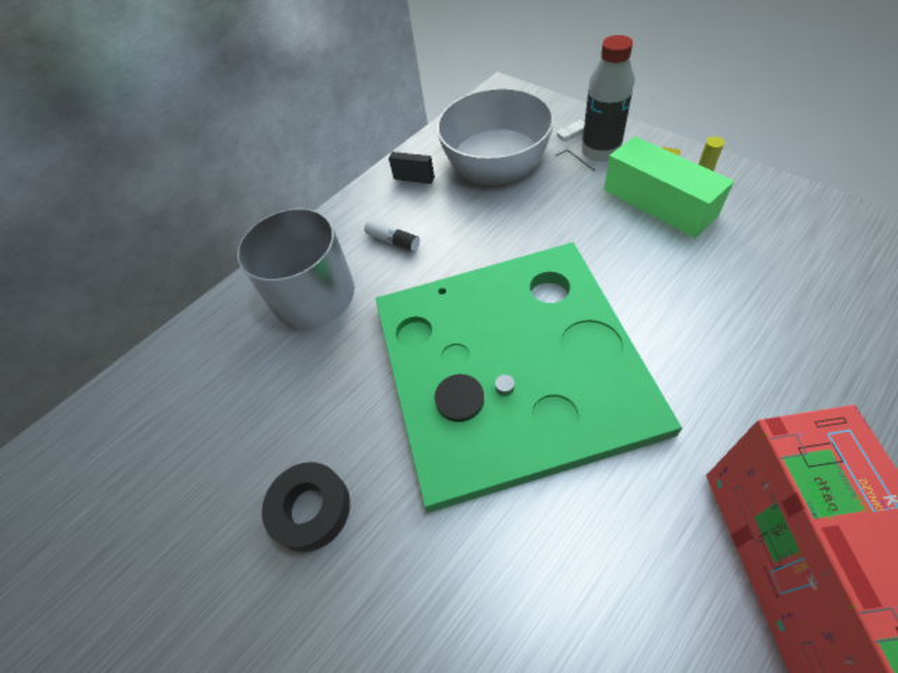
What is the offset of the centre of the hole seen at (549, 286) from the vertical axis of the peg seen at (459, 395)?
15 cm.
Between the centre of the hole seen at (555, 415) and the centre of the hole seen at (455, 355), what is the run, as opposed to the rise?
10 cm.
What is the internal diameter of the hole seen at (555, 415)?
4 cm.
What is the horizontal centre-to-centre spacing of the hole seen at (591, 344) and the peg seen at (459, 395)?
13 cm.
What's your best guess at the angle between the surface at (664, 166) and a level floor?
0°.
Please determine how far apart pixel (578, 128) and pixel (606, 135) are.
7 cm.
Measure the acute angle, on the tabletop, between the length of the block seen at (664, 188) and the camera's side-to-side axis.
48°.
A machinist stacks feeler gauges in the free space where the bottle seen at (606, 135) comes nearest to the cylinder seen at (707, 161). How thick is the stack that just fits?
9 cm.
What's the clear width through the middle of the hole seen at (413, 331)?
4 cm.
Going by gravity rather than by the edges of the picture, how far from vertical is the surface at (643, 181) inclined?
1°.
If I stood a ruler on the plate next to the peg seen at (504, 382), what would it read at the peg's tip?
1 cm.
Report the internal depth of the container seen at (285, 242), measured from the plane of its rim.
7 cm.
